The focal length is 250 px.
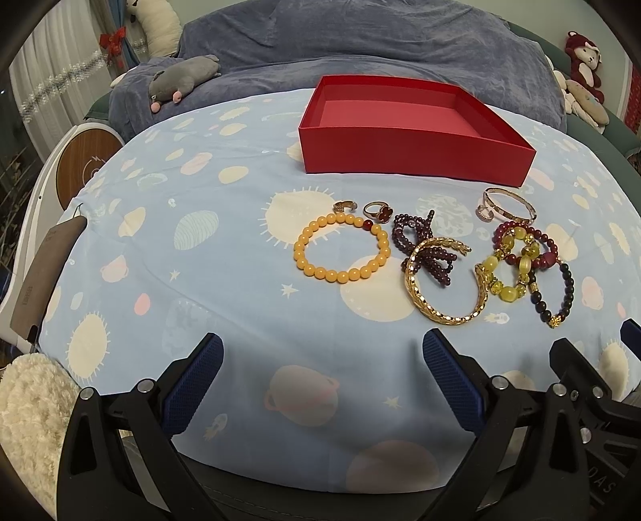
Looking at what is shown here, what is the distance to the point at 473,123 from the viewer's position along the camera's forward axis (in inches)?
11.08

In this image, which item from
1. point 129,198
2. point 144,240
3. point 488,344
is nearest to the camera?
point 488,344

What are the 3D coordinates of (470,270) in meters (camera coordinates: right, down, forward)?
(0.105, 0.007, 0.150)

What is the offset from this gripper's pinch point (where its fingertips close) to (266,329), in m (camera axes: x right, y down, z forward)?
(-0.032, 0.006, 0.009)

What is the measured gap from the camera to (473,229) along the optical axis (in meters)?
0.172

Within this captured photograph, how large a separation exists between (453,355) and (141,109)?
134.9cm

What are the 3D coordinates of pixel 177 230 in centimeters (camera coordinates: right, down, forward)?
(-13.3, -2.7, 19.9)

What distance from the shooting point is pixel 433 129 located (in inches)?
10.98

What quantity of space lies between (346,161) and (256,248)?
11.2cm

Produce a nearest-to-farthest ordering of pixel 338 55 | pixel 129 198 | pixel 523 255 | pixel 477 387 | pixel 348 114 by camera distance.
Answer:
pixel 477 387 < pixel 523 255 < pixel 129 198 < pixel 348 114 < pixel 338 55

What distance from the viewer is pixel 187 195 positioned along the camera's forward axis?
0.231 metres

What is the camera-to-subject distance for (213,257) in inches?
6.94

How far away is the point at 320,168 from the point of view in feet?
0.718

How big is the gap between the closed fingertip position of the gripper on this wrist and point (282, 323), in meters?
0.025

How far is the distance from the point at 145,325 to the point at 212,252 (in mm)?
79

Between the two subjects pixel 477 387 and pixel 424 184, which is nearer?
pixel 477 387

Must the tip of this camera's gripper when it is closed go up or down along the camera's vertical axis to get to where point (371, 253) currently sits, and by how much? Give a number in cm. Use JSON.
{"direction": "up", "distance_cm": 3.9}

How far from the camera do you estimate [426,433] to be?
0.094 m

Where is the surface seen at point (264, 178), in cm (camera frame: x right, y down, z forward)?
(-5.6, -8.2, 23.1)

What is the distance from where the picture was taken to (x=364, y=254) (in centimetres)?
16.7

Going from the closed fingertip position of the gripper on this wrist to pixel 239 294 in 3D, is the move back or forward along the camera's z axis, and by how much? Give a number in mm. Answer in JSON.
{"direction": "forward", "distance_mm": 25}

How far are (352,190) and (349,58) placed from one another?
1.042 metres

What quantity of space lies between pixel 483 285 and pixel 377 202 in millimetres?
105

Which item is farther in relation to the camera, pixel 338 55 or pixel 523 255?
pixel 338 55

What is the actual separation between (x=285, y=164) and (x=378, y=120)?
162 mm

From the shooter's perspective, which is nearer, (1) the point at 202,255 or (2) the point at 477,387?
(2) the point at 477,387

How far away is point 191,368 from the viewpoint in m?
0.081
